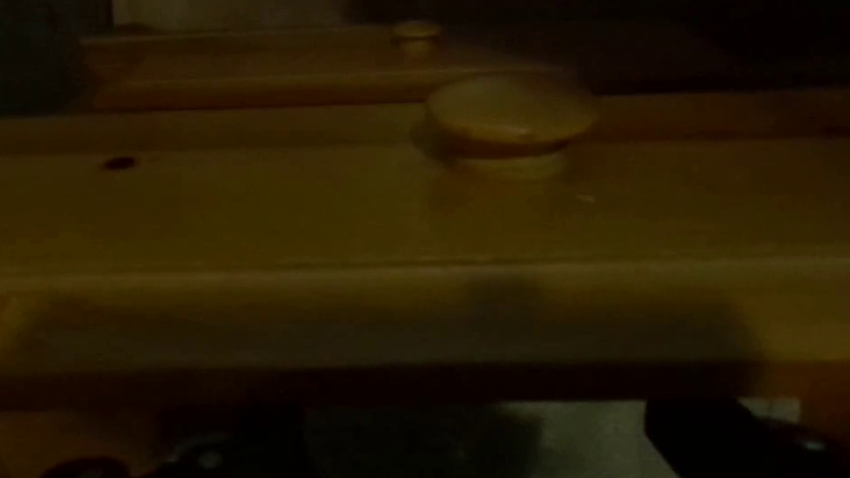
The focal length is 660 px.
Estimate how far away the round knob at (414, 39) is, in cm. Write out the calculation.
Physical size ~ 3.8 cm
Edge pixels: (394, 39), (438, 39)
Size in pixels = 438 - 394 = 44 px
Distance from the camera = focal length * physical size / size in pixels = 660 * 3.8 / 44 = 57.0 cm
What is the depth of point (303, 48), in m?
0.605
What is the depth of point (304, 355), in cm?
11.9
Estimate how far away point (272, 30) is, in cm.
72.0
